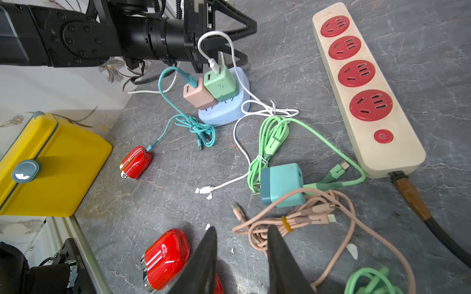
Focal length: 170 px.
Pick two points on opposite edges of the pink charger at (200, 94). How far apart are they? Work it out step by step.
Real span ≈ 3.9 cm
Edge pixels: (188, 102), (207, 90)
Span in the image = √((207 - 188)² + (102 - 90)²) = 22 px
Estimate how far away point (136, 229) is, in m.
0.319
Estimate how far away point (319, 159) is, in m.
0.208
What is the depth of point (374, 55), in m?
0.226
